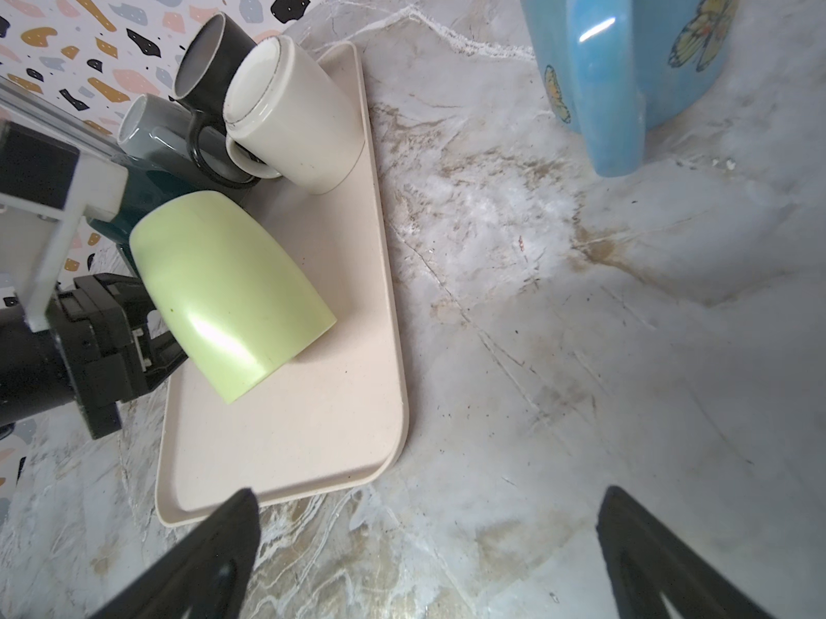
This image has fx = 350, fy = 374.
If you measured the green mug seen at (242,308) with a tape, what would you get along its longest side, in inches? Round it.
4 in
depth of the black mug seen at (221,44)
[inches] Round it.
11 in
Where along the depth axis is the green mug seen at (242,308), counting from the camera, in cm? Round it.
19 cm
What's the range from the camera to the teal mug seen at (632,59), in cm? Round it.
11 cm
